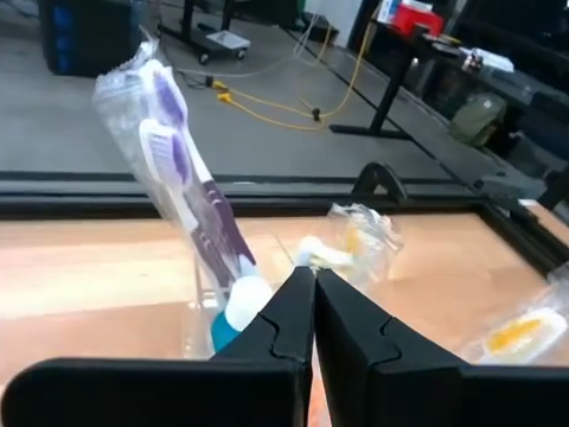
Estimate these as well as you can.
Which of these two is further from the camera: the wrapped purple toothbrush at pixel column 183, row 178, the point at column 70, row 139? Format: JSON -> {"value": "point at column 70, row 139"}
